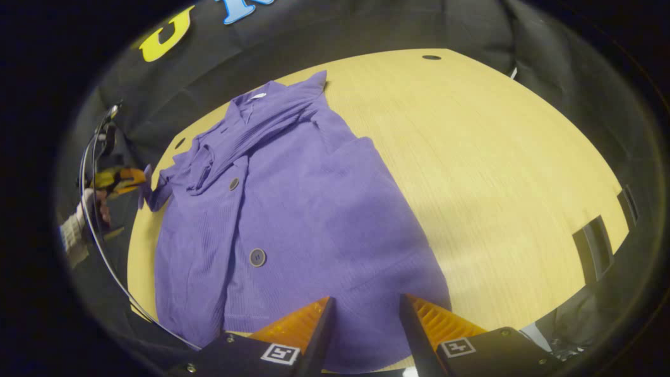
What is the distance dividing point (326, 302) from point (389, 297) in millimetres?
47

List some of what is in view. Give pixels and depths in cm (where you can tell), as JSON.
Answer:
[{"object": "dark bracket", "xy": [593, 256]}, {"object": "purple buttoned garment", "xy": [309, 208], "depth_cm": 20.3}, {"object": "cable", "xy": [106, 262]}, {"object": "wooden table", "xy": [499, 158], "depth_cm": 17.0}]

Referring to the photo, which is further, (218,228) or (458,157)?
(218,228)

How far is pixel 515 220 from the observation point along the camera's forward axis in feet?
0.419

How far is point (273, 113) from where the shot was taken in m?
0.298

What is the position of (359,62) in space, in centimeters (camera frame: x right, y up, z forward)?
(5.4, 41.2, 46.6)

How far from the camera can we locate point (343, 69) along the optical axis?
0.447 metres

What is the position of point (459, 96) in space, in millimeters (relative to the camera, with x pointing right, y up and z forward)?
(196, 180, 255)

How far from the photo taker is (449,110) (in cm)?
23.8

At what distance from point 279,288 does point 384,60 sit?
60.0cm

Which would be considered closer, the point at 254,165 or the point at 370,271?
the point at 370,271

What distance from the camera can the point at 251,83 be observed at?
22.53 inches

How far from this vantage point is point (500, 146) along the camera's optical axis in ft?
0.583

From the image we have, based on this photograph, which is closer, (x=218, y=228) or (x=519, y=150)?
(x=519, y=150)

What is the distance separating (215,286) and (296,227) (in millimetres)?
134

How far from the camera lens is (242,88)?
0.585 meters

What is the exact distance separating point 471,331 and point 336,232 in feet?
0.443

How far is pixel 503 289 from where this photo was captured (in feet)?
0.327
